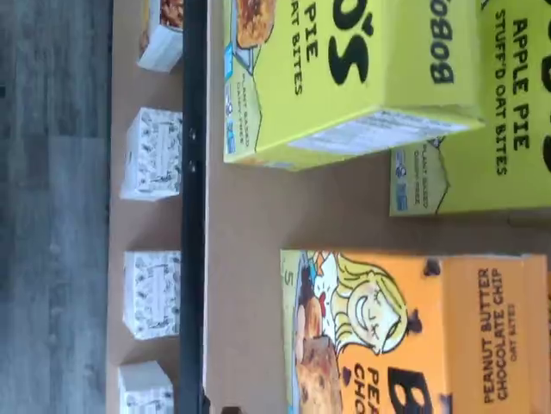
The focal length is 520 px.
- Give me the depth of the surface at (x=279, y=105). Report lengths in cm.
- Roughly 23.8 centimeters.
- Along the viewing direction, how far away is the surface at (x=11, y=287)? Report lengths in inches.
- Depth: 35.5 inches.
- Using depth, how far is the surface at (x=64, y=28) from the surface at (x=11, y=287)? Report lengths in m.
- Just about 0.475 meters.
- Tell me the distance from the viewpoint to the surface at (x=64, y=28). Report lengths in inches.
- 37.7 inches.
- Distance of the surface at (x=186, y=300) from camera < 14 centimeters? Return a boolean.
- false
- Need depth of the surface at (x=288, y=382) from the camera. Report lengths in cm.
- The camera is 30.6 centimeters from the surface at (x=288, y=382).
